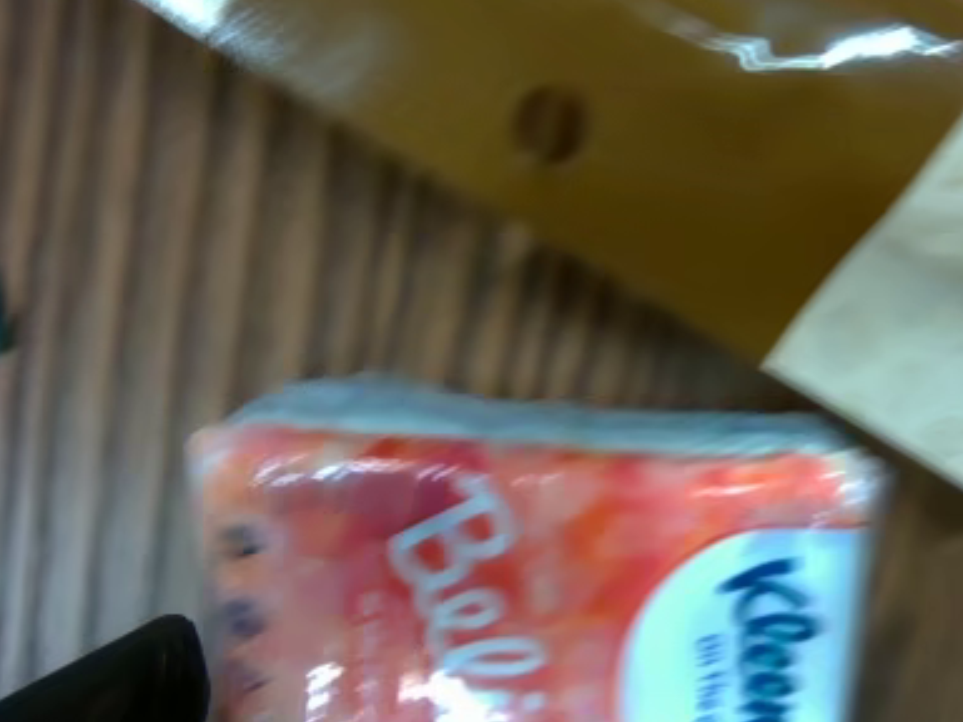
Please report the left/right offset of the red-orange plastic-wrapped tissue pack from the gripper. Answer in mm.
6mm left
